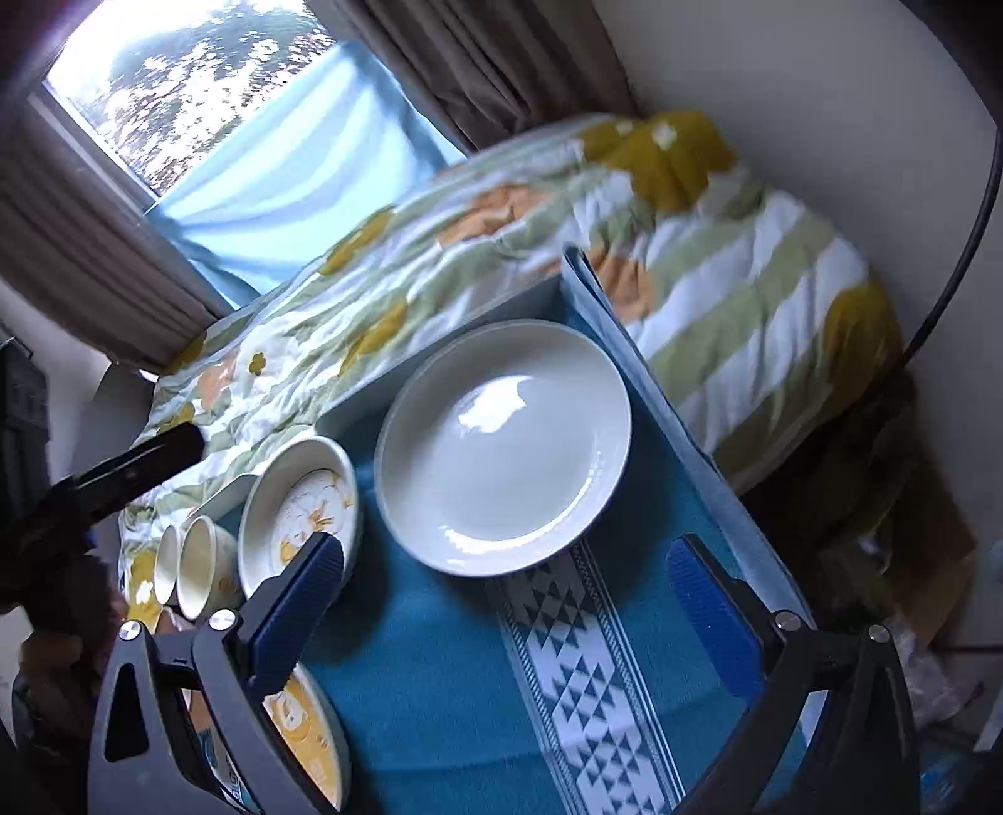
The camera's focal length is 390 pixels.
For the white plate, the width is 17.7 centimetres.
